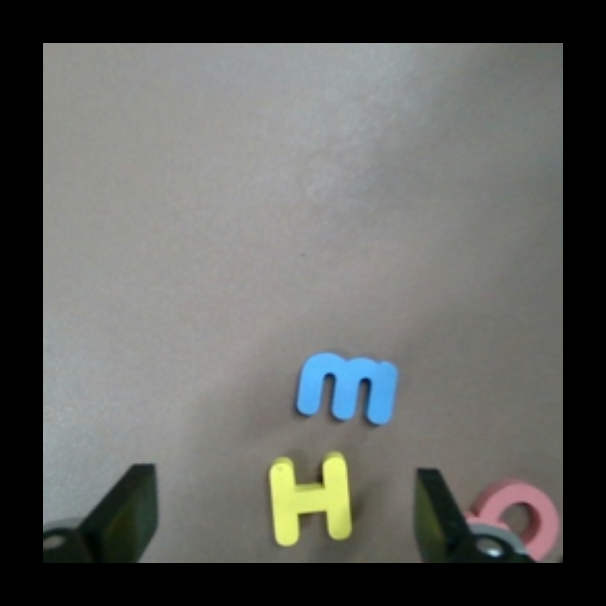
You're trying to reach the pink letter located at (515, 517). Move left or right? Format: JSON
{"answer": "right"}
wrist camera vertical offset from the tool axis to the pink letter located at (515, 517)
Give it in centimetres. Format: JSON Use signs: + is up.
{"up_cm": -2.5}
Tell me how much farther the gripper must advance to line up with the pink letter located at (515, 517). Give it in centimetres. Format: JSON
{"answer_cm": 3.2}
